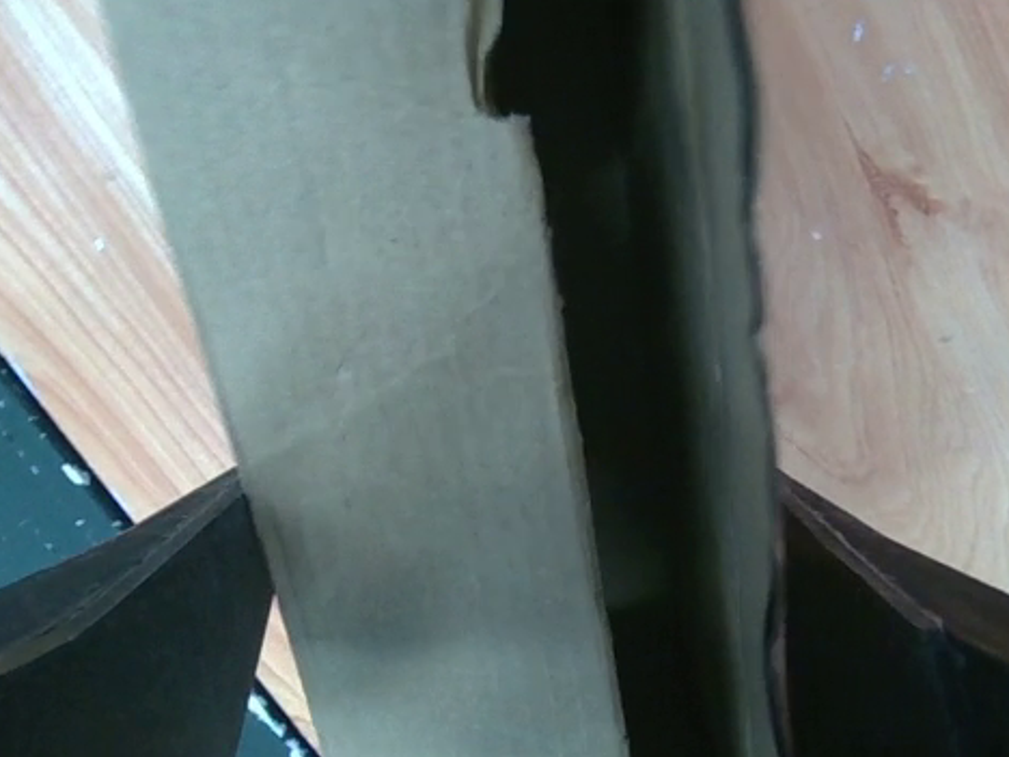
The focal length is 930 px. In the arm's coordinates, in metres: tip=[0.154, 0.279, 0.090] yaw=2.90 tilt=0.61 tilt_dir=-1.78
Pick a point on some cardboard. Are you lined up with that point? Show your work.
Cardboard: at (430, 46)
Where the gripper would land if lowered straight down: (469, 488)
Offset right in the image ~ -0.001 m
Offset up in the image ~ 0.066 m
Image right, in the arm's axes = (cos(yaw), sin(yaw)) = (cos(2.90), sin(2.90)) = (-0.971, 0.239)
Image up, in the arm's axes = (-sin(yaw), cos(yaw)) = (-0.239, -0.971)
Move = offset right * image right + offset up * image up = -0.001 * (-0.971, 0.239) + 0.066 * (-0.239, -0.971) = (-0.015, -0.064) m
New position = tip + move = (0.154, 0.279) + (-0.015, -0.064) = (0.139, 0.215) m
Distance to move = sqrt((-0.015)**2 + (-0.064)**2) = 0.066 m
Lined up (within 0.02 m)? 0.066 >= 0.02, so no
